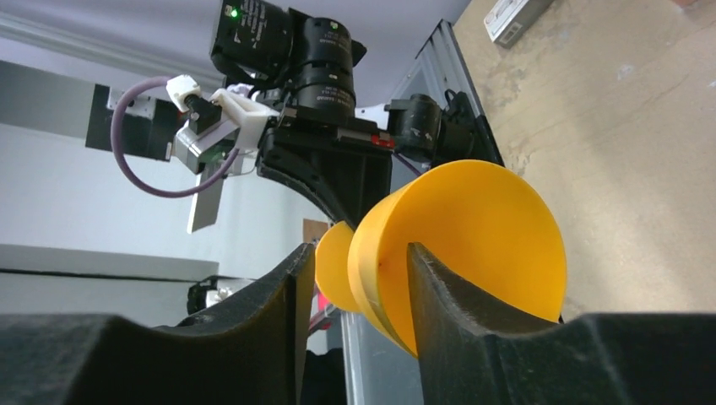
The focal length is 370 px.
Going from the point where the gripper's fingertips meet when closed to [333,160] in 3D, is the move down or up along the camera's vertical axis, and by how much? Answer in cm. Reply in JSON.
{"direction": "up", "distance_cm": 5.2}

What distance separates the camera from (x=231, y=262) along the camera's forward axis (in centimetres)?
268.7

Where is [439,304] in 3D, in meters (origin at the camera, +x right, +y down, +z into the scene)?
(0.017, 0.022, 0.083)

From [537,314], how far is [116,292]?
9.780ft

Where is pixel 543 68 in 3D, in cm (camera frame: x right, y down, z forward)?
(23.9, -18.8, 48.8)

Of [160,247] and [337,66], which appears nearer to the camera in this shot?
[337,66]

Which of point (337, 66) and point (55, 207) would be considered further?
point (55, 207)

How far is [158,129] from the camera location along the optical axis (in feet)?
3.666

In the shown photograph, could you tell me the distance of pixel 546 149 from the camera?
466mm

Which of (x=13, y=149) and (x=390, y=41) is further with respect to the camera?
(x=13, y=149)

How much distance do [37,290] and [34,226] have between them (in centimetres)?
41.8

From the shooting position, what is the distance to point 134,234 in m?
2.475

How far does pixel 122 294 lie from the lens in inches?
98.63

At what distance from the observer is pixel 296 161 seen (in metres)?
0.272

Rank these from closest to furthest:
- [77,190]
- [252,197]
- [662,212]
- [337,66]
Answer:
[337,66] → [662,212] → [77,190] → [252,197]

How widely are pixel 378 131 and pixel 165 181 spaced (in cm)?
283.5

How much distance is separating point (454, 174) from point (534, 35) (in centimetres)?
46.5

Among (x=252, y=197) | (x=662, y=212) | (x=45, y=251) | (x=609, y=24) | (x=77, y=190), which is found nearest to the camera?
(x=662, y=212)

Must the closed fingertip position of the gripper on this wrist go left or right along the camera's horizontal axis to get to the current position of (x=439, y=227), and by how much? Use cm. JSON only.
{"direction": "right", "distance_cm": 3.5}

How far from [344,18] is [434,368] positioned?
0.747 m

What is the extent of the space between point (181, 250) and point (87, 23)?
2.152m

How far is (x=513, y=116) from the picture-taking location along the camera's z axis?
52.4cm

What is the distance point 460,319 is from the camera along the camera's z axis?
0.072 meters

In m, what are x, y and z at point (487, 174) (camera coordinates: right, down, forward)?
(0.054, -0.015, 0.161)

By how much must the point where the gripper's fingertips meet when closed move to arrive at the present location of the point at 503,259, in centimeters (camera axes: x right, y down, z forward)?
(6.6, 0.9, 2.1)

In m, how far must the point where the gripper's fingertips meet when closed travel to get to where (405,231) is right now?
0.022

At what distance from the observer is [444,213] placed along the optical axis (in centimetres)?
16.4
